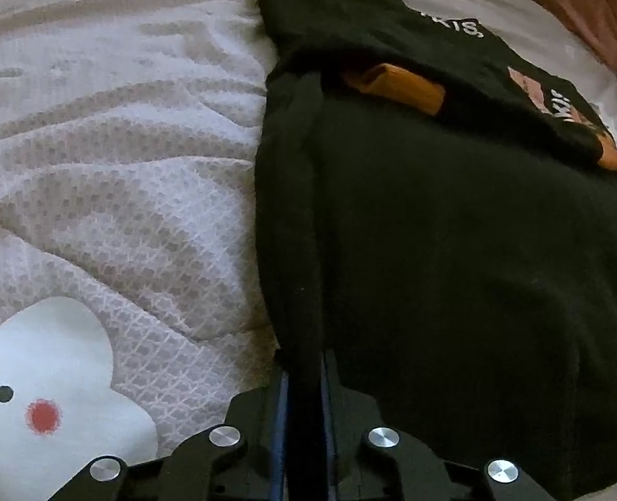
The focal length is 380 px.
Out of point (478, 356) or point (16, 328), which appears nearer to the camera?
point (16, 328)

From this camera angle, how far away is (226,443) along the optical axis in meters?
0.072

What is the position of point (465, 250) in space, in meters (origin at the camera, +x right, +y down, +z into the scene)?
(0.067, 0.000, 0.156)

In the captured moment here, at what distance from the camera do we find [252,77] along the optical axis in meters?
0.213

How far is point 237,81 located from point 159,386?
6.62 inches

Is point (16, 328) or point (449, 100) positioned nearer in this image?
point (16, 328)

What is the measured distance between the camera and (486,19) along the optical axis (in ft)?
1.422

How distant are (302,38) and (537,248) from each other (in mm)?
188

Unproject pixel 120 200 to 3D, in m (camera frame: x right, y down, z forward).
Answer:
(-0.062, -0.017, 0.115)

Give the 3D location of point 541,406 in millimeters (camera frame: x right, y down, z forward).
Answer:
(94, 61, 124)

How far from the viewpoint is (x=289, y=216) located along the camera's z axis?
0.431 ft

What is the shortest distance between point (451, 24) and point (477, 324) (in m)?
0.371

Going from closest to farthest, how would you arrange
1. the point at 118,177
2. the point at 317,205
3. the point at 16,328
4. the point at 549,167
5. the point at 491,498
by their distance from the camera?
1. the point at 491,498
2. the point at 16,328
3. the point at 118,177
4. the point at 317,205
5. the point at 549,167

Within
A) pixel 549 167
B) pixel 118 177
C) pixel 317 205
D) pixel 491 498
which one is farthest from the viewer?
pixel 549 167

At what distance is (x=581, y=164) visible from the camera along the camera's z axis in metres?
0.248

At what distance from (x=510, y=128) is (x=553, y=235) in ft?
0.296

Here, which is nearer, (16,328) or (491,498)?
(491,498)

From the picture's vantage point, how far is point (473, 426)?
11.8cm

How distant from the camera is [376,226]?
147mm

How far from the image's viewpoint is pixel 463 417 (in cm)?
11.8

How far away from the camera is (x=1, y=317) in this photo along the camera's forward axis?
89 mm

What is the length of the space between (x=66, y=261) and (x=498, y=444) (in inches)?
6.36

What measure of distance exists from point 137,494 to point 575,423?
0.164 metres
